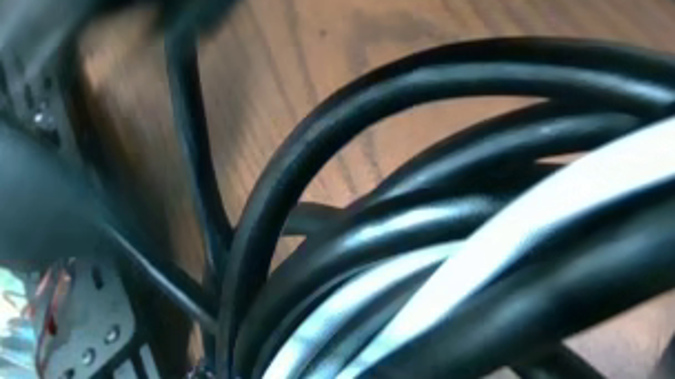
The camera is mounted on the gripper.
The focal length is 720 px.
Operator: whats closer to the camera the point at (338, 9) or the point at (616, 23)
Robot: The point at (616, 23)
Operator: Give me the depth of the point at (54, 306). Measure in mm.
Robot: 376 millimetres
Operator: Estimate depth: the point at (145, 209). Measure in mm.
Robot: 408 millimetres
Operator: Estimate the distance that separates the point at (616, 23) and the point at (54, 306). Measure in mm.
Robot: 302 millimetres
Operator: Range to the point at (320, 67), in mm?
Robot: 368 millimetres
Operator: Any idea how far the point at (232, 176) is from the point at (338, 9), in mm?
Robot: 103 millimetres
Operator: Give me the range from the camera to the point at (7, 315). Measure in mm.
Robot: 1366 millimetres
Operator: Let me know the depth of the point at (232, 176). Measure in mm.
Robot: 378 millimetres
